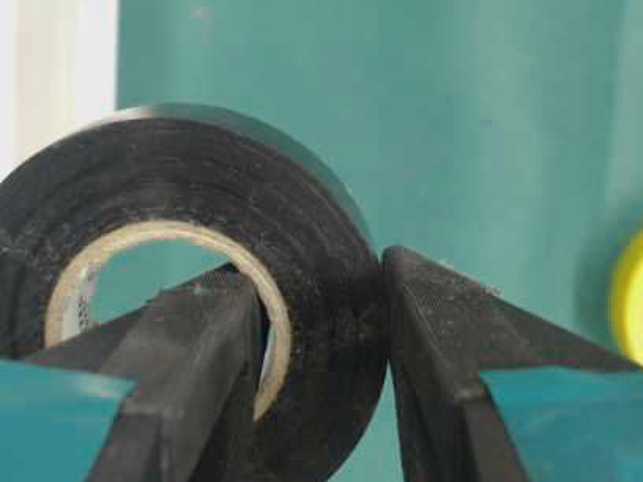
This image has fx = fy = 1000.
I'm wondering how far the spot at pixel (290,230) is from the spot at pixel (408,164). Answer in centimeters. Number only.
20.7
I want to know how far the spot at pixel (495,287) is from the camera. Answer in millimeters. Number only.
351
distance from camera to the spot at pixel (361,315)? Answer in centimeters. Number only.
14.7
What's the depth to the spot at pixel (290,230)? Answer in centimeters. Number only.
14.2
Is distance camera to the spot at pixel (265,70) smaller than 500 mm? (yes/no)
Yes
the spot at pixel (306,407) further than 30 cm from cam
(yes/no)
No
